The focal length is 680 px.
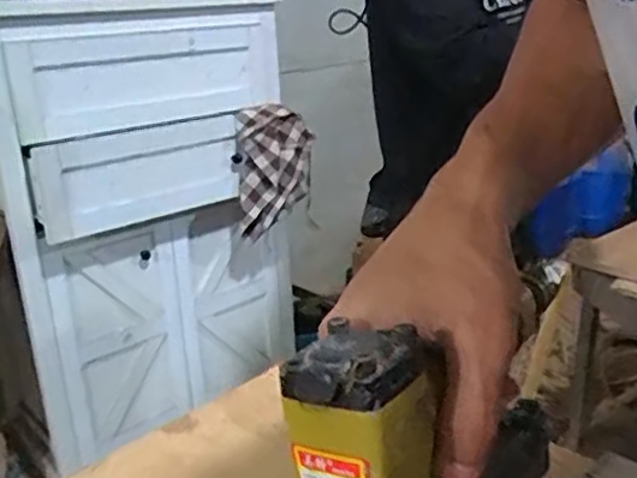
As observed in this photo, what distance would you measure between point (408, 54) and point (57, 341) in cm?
102.9

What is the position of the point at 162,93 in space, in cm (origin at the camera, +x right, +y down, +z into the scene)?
(-36.3, -34.0, 158.8)

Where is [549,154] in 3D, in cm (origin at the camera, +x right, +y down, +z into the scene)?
(11.7, -4.3, 34.6)

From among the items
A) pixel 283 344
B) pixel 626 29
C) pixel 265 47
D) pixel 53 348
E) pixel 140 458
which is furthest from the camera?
pixel 283 344

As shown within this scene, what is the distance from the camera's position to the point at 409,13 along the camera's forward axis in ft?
3.67

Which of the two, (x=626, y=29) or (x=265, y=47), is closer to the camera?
(x=626, y=29)

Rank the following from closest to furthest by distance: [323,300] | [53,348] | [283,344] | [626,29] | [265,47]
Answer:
1. [626,29]
2. [53,348]
3. [265,47]
4. [283,344]
5. [323,300]

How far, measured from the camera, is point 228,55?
1691 millimetres

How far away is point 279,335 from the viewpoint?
6.719ft

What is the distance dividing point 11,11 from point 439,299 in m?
1.39

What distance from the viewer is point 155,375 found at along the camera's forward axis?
1.77 metres

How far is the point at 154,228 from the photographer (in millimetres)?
1667

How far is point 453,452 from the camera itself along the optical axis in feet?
0.83

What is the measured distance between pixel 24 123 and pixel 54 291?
38.1 centimetres

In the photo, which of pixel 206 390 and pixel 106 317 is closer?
pixel 106 317

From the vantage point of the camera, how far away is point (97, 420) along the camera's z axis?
65.82 inches

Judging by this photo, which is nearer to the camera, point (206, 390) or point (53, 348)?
point (53, 348)

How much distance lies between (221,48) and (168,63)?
0.494 ft

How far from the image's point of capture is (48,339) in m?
1.56

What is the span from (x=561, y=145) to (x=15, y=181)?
1.33m

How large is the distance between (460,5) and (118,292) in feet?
3.40

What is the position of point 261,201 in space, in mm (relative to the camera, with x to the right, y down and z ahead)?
(-147, -97, 1751)

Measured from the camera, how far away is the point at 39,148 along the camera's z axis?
142.5cm
